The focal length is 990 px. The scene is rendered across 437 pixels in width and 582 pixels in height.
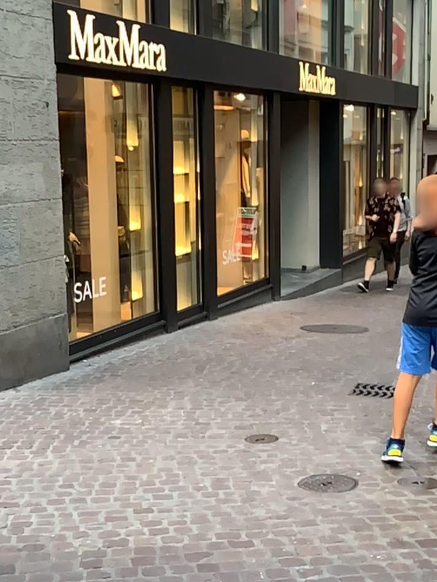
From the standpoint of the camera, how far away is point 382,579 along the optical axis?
349 centimetres

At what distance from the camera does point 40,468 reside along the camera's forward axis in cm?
497

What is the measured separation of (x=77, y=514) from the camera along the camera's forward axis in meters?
4.24

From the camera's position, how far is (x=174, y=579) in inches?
138

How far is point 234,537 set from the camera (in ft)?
13.0
